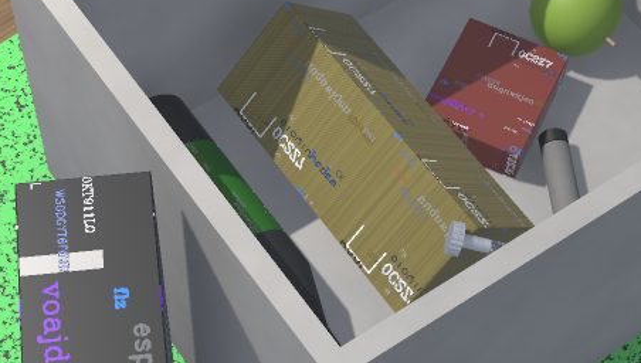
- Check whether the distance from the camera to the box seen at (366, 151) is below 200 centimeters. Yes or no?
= yes
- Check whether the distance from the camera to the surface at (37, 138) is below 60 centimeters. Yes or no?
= no
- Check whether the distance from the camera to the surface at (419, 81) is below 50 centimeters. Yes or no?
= no
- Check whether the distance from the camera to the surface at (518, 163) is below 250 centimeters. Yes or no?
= yes
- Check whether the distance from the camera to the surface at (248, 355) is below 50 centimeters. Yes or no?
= no
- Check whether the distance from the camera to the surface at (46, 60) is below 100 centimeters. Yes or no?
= yes
